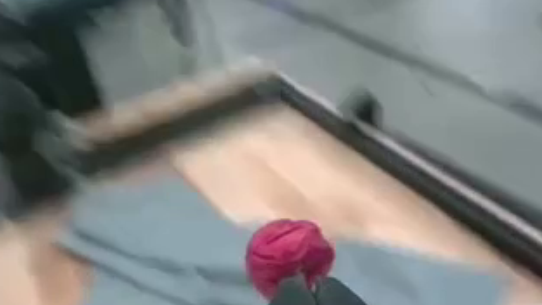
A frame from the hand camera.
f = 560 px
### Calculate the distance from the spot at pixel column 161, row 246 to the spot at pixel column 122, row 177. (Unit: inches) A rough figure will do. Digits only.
7

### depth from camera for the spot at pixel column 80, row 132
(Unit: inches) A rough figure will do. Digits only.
33

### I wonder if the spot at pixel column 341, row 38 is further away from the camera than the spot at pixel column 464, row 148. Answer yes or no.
yes

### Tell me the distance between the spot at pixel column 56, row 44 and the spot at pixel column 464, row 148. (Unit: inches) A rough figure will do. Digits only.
67

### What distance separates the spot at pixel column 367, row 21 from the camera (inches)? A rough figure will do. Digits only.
139

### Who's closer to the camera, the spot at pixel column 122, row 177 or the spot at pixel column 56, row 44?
spot at pixel column 122, row 177

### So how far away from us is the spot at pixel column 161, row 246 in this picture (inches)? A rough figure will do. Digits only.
23

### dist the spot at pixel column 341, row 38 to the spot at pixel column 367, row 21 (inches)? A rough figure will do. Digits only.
10

